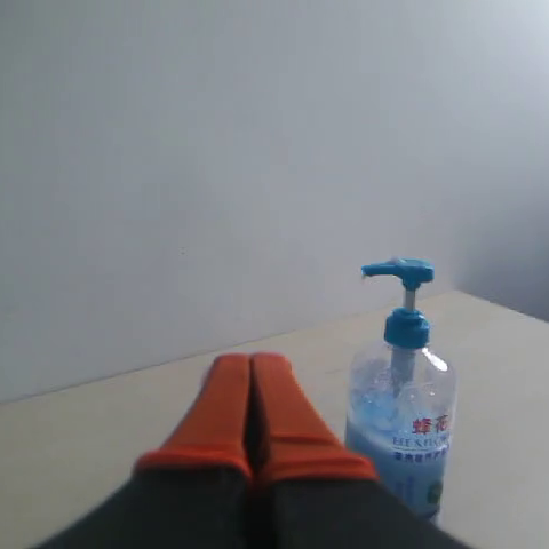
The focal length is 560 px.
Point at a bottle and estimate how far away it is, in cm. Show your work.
Location: (402, 418)
Edge pixels: (350, 382), (454, 392)
Size in the image = sqrt((454 - 350)**2 + (392 - 382)**2) = 104 px
Real size ~ 8.2 cm
Distance = focal length * real size / size in the image = 560 * 8.2 / 104 = 44.2 cm
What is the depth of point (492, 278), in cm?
124.3
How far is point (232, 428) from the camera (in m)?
0.086
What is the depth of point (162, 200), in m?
0.759
